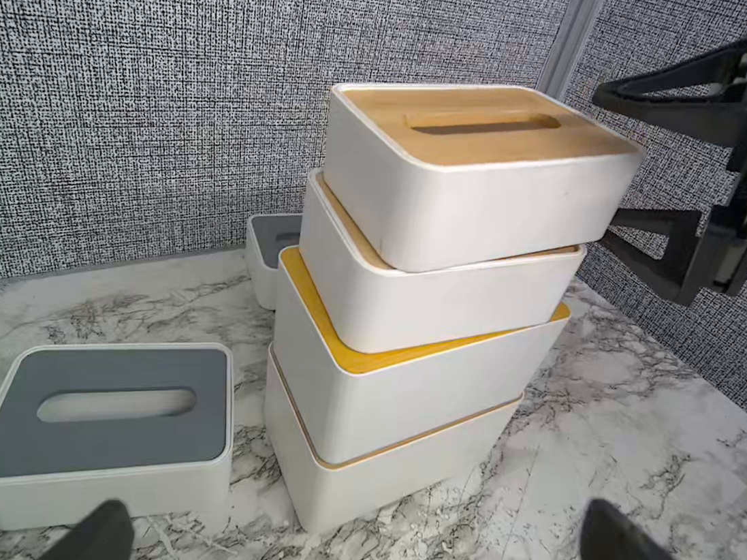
For the bamboo-lidded white tissue box at (470,174) to line up with the gripper, a person would need to move it in this view to the left.
Measured along the camera's axes, the move that sends the bamboo-lidded white tissue box at (470,174) to where the yellow-orange lid at (356,361) is comes to 5 centimetres to the left, 10 centimetres down and 5 centimetres forward.
